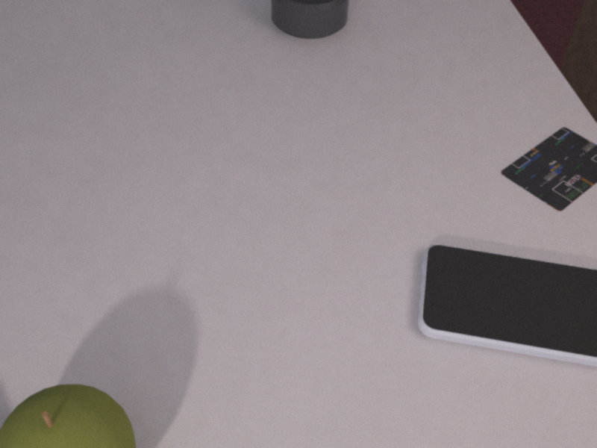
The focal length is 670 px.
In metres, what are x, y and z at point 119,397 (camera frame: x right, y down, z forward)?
(-0.100, 0.097, 0.371)

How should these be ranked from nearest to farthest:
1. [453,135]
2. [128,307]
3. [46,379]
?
[46,379] < [128,307] < [453,135]

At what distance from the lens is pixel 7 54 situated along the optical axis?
59.4 cm

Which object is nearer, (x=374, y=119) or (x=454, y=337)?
(x=454, y=337)

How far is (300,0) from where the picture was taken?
60.3 centimetres

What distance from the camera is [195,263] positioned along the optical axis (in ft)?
1.435

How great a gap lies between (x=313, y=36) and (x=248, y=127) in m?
0.139

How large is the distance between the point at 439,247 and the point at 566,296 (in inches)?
3.30

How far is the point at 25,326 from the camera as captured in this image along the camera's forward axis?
1.316 feet

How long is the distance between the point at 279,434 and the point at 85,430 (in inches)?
4.20

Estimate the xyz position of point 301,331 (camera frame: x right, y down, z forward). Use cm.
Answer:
(0.2, 6.5, 40.4)

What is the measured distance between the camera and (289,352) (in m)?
0.394

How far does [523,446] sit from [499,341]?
0.061m

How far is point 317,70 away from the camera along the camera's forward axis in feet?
1.935

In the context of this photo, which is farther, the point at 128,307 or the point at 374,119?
the point at 374,119

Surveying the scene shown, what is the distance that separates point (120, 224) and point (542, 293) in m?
0.282

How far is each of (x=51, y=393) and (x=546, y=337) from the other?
0.276 m

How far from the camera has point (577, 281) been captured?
42.5cm

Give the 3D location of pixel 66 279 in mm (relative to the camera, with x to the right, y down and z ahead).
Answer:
(-149, 36, 426)

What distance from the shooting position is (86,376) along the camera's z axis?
1.245 ft

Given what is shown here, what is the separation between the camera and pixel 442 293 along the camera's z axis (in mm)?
415

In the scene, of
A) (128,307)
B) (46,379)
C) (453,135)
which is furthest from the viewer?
(453,135)
